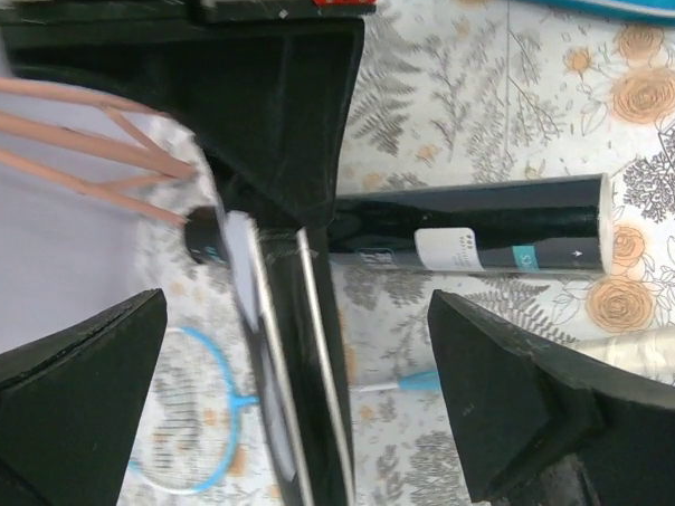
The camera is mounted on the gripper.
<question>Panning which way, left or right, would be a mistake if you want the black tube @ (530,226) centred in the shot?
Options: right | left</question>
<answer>left</answer>
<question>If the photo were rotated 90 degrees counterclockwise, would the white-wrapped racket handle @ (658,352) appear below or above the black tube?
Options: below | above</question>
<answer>above</answer>
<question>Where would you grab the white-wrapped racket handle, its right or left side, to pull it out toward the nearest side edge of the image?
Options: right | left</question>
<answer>right</answer>
